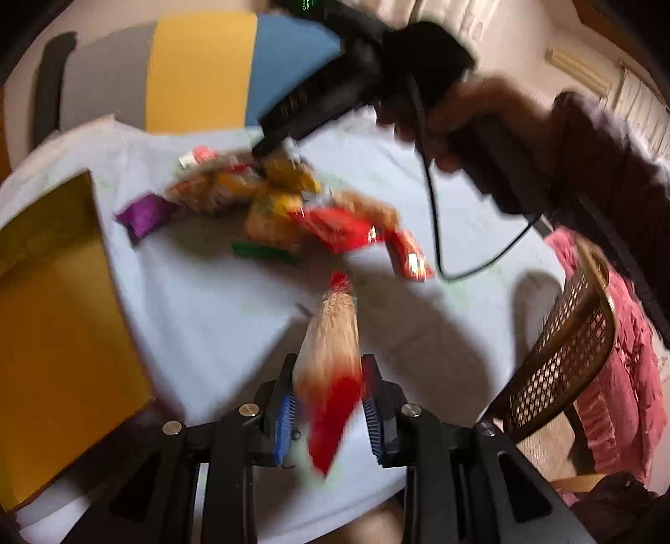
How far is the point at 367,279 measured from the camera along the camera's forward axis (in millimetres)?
231

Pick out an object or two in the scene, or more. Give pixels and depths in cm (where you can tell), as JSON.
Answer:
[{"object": "wicker chair", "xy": [565, 356]}, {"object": "long snack packet", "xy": [332, 356]}, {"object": "pink garment", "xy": [628, 368]}, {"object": "white tablecloth", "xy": [218, 301], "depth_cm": 17.6}]

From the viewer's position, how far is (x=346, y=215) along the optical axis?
0.255 metres

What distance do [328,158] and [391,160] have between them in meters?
0.165

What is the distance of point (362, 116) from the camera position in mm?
774

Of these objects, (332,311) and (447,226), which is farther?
(447,226)

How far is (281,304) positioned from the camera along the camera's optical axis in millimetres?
190

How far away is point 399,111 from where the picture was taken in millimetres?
122

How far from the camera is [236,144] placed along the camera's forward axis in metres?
0.338

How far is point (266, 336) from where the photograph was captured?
0.561ft

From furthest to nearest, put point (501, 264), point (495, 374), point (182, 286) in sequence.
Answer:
point (501, 264) → point (495, 374) → point (182, 286)

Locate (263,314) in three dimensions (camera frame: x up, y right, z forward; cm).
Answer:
(-1.6, -4.8, 18.1)

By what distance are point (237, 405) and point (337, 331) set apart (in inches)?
3.15

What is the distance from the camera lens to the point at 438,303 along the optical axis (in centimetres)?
24.0

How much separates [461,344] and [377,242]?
0.137m

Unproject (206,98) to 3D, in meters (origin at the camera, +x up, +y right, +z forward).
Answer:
(0.683, -0.432, 0.632)

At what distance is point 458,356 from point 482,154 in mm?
169

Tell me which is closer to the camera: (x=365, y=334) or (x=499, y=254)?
(x=365, y=334)
